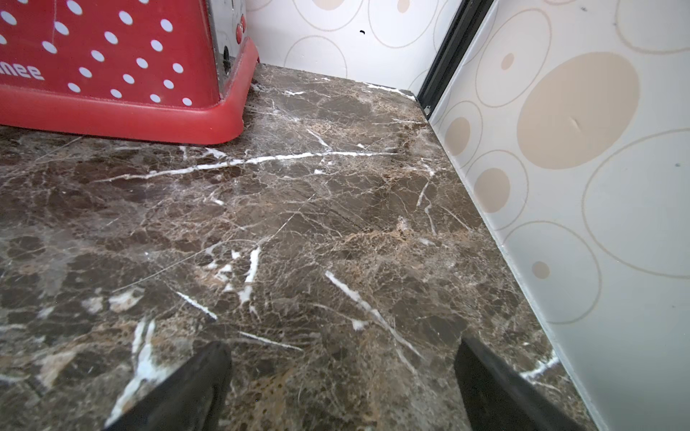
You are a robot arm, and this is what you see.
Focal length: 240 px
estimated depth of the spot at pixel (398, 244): 22 cm.
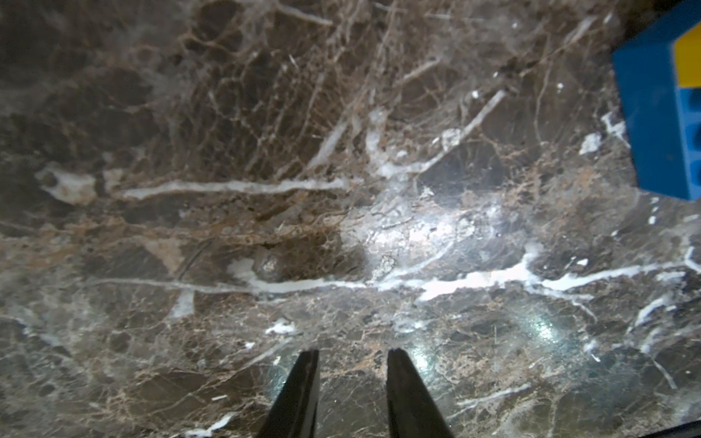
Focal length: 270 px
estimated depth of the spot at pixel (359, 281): 12 cm.
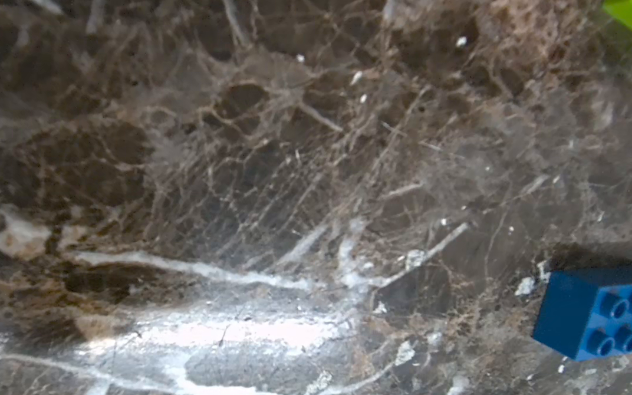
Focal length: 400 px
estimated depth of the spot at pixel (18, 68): 9 cm.
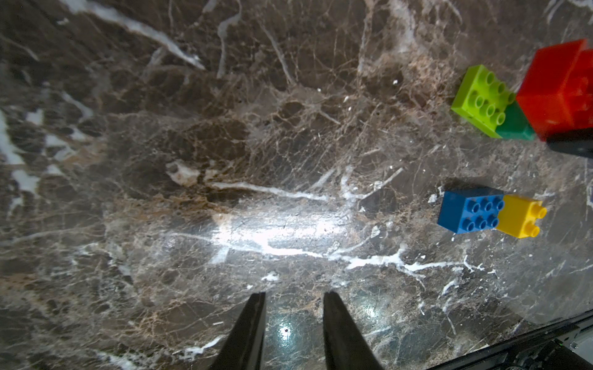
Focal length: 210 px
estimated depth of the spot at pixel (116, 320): 13 cm.
